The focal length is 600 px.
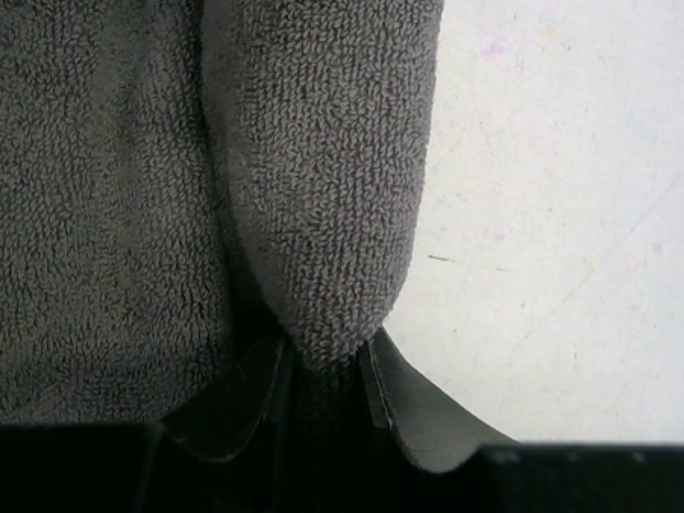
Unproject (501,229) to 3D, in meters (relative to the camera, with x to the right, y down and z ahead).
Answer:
(0.063, -0.011, 0.239)

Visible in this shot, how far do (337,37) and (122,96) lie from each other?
5.2cm

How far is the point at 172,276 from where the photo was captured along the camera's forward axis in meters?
0.134

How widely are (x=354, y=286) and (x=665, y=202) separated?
0.252 metres

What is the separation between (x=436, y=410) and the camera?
86 millimetres

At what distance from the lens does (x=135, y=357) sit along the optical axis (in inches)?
5.24

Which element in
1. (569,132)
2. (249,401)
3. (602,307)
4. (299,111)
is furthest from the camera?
(602,307)

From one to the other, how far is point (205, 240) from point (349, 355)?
44 millimetres

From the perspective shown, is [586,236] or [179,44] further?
[586,236]

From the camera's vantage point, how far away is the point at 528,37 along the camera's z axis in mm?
242

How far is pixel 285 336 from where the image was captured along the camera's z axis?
0.122 m

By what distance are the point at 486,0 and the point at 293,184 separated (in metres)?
0.152

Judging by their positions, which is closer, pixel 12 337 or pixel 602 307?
pixel 12 337

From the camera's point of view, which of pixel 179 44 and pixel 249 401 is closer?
pixel 249 401

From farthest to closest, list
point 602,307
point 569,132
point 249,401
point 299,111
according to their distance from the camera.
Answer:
point 602,307
point 569,132
point 299,111
point 249,401

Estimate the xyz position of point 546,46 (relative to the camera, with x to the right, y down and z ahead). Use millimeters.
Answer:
(85, -88, 249)

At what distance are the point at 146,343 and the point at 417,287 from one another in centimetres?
10.9

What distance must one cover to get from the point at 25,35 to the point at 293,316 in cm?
8.0

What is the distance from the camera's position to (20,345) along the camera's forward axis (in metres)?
0.123

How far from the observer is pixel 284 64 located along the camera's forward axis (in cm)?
11.7

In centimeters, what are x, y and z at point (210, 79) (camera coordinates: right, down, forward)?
(-2.9, -3.8, 12.9)

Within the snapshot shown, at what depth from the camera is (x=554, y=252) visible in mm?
259

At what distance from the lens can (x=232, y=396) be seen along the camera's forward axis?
91 mm
